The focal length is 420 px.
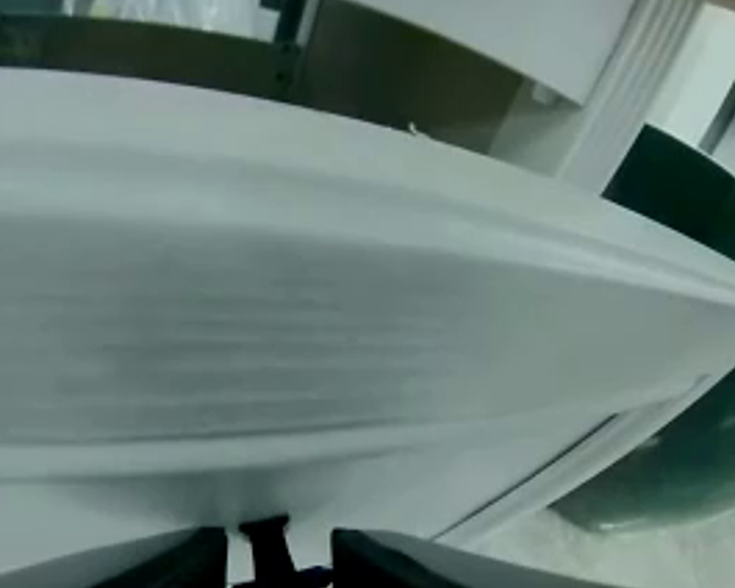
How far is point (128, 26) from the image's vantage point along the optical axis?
16.26 inches

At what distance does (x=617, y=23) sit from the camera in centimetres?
16.8

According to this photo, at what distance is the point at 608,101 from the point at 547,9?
0.06 metres

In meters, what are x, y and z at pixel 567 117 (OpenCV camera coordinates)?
(0.101, -0.087, 0.202)

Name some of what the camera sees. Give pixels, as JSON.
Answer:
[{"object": "small dark handle", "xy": [264, 569]}, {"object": "white drawer", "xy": [106, 320]}]

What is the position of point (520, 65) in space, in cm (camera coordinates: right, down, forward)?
(6.7, -9.6, 16.9)

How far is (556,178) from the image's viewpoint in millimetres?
213

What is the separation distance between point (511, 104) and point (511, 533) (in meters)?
0.76

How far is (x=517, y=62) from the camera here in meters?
0.17

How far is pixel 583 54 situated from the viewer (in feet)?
0.57

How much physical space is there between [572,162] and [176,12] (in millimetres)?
755

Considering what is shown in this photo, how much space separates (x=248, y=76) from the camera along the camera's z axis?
1.618 ft

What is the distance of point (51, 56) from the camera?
14.88 inches

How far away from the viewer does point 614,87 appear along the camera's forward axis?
0.610 ft
